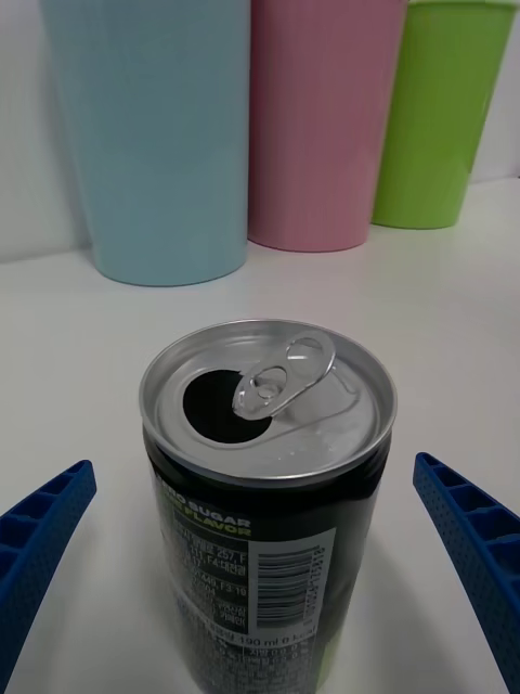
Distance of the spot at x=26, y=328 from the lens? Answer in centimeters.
32.1 centimeters
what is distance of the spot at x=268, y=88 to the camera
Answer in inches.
15.0 inches
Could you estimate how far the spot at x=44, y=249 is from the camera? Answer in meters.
0.445 meters
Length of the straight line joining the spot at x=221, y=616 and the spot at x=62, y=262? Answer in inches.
16.3 inches
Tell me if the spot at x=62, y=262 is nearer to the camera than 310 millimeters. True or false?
false
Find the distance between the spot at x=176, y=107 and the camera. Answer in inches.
12.1 inches
